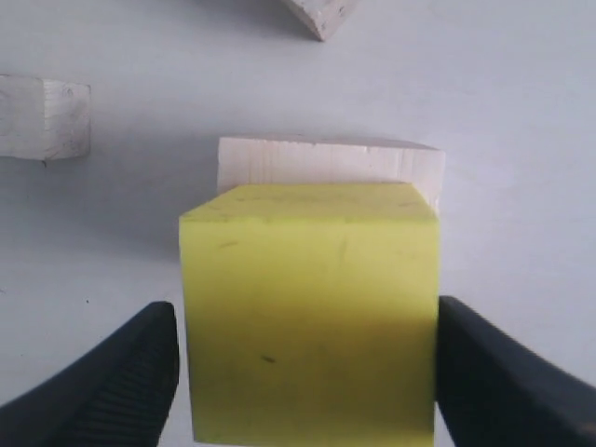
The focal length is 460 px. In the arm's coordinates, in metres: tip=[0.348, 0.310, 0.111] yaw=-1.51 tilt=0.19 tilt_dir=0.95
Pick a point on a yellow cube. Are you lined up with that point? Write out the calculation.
Yellow cube: pixel (311, 279)
Spot straight below the gripper: (302, 334)
Gap right in the image ≈ 0.003 m
Gap up in the image ≈ 0.022 m
Image right, in the arm's axes = (cos(yaw), sin(yaw)) = (cos(-1.51), sin(-1.51)) = (0.061, -0.998)
Image up, in the arm's axes = (-sin(yaw), cos(yaw)) = (0.998, 0.061)
Move = gap right × image right + gap up × image up = 0.003 × (0.061, -0.998) + 0.022 × (0.998, 0.061) = (0.022, -0.002) m
Target = tip + move = (0.348, 0.310) + (0.022, -0.002) = (0.370, 0.308) m
Distance to move = √(0.022² + (-0.002)²) = 0.022 m
Lined up (within 0.02 m)? 0.022 ≥ 0.02, so no
